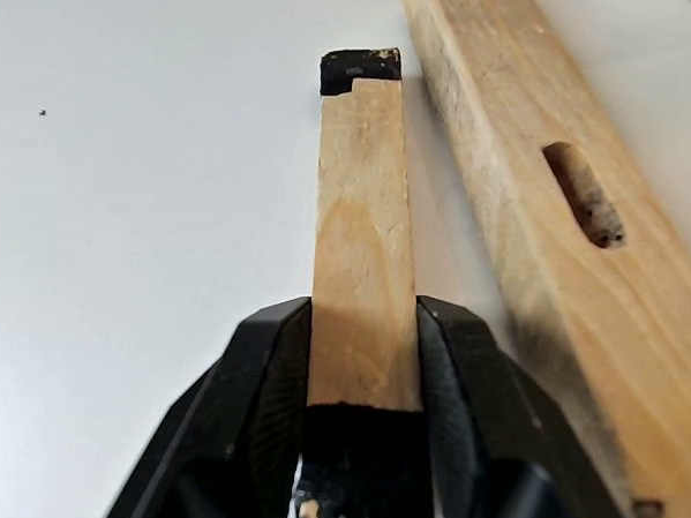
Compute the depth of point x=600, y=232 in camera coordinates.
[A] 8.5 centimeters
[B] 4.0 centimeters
[A]
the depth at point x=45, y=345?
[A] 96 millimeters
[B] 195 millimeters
[A]
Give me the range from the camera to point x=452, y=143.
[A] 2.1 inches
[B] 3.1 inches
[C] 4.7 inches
[C]
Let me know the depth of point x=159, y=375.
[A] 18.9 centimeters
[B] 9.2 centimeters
[B]
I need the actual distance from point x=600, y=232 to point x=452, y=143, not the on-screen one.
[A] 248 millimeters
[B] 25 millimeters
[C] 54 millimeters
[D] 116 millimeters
[C]
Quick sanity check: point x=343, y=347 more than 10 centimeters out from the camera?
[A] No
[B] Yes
[A]
